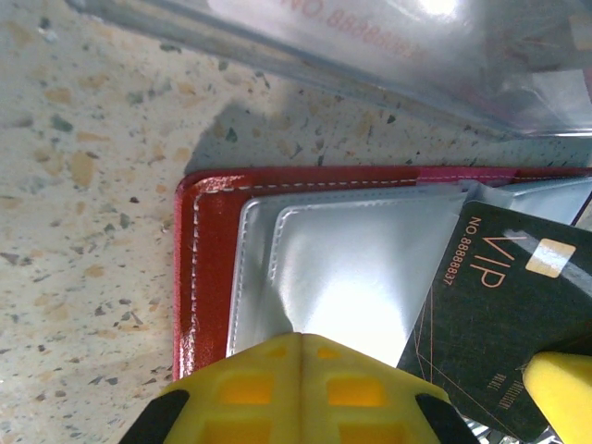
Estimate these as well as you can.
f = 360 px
Straight-line distance, the spot at (x=248, y=400) to the dark credit card @ (x=503, y=324)?
(A) 174 millimeters
(B) 19 millimeters
(C) 83 millimeters
(D) 40 millimeters
C
Straight-line distance, the spot at (x=43, y=365) to the spot at (x=379, y=232)?
(A) 75 millimeters
(B) 148 millimeters
A
Straight-line distance, the spot at (x=299, y=183) to the spot at (x=299, y=152)?
6 millimeters
Straight-line distance, the spot at (x=494, y=46) to the spot at (x=153, y=255)?
(A) 42 millimeters
(B) 89 millimeters
B
Along the viewing direction, how far away is the spot at (x=299, y=152)?
(A) 73 millimeters
(B) 110 millimeters
(C) 165 millimeters
(D) 249 millimeters
A
